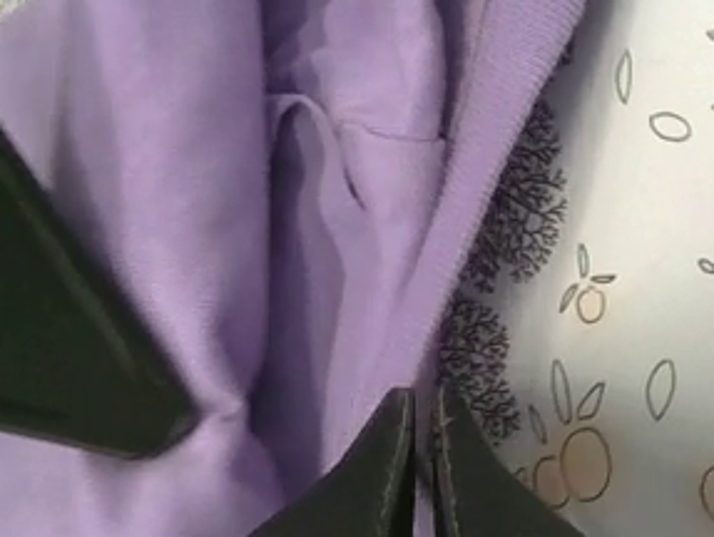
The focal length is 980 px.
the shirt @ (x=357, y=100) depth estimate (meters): 0.18
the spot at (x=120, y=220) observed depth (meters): 0.17
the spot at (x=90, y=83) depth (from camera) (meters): 0.18
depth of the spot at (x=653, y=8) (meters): 0.15
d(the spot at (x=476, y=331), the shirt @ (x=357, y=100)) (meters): 0.05
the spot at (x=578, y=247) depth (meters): 0.15
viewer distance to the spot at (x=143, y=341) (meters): 0.17
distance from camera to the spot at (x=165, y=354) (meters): 0.17
